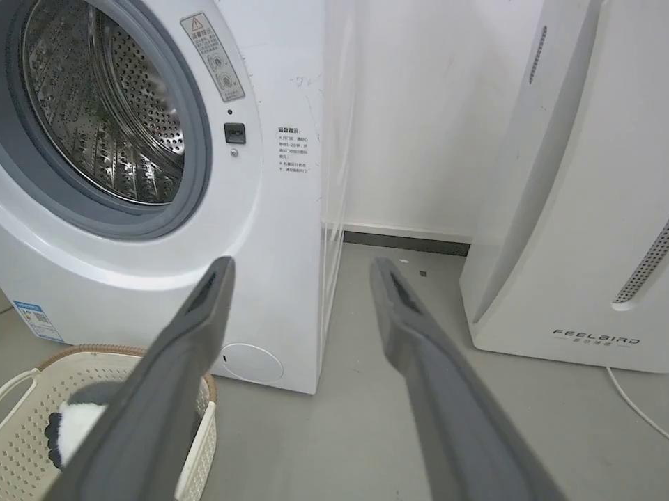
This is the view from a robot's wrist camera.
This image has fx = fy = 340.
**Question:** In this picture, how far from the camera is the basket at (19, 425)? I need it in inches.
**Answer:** I'd say 17.1 inches.

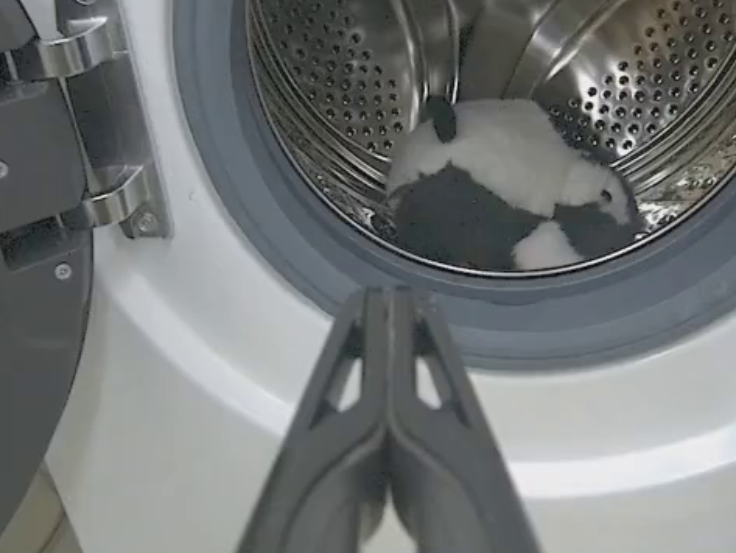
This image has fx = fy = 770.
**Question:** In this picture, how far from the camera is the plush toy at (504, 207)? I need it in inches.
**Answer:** I'd say 24.2 inches.

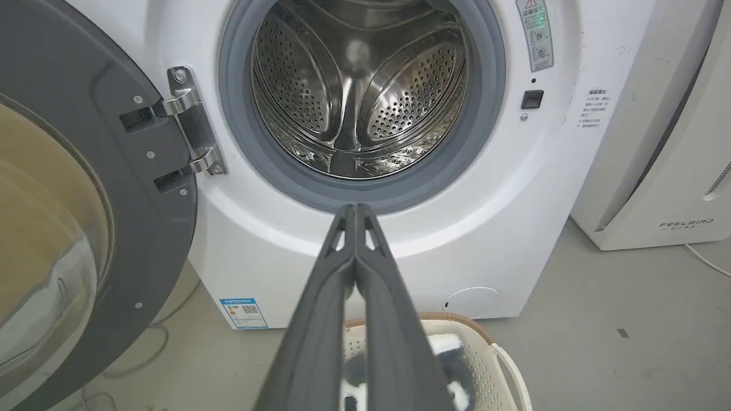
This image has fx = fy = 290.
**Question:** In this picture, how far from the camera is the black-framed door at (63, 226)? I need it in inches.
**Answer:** I'd say 8.1 inches.

